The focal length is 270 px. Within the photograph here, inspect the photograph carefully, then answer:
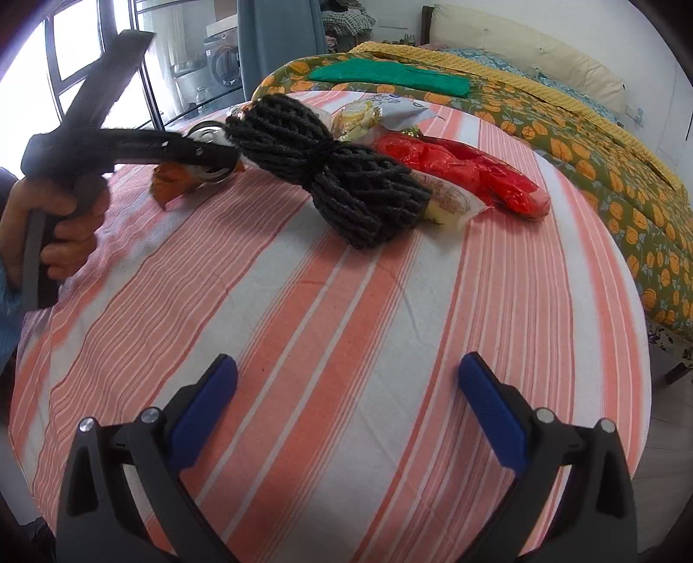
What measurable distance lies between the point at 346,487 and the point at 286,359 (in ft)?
0.202

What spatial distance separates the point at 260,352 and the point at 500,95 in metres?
0.760

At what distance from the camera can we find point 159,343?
4.57 inches

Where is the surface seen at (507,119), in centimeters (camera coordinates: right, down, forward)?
(28.2, -29.3, 33.2)

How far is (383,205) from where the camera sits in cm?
12.6

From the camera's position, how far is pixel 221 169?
186mm

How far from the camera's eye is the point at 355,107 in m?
0.199

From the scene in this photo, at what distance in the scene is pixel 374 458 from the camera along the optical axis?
3.49 inches

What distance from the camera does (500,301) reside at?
131mm

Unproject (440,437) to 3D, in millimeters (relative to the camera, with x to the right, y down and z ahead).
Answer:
(39, 62, 92)

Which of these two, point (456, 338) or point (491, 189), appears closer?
point (456, 338)

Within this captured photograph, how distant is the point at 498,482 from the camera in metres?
0.076

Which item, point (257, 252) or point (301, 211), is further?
point (301, 211)

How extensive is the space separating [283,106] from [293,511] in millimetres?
192

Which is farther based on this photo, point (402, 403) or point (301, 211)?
point (301, 211)

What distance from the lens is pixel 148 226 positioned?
17.7 cm

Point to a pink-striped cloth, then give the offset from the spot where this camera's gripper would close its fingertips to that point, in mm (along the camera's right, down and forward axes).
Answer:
(346, 303), offset (-1, -29, 3)

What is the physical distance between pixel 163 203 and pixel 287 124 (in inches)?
5.51
